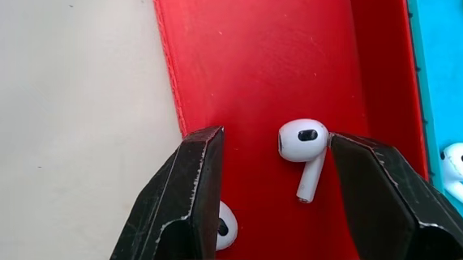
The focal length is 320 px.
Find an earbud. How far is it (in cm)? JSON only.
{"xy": [303, 138], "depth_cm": 10.5}
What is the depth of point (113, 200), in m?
0.11
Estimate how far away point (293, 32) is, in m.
0.12
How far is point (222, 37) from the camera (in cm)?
11.2
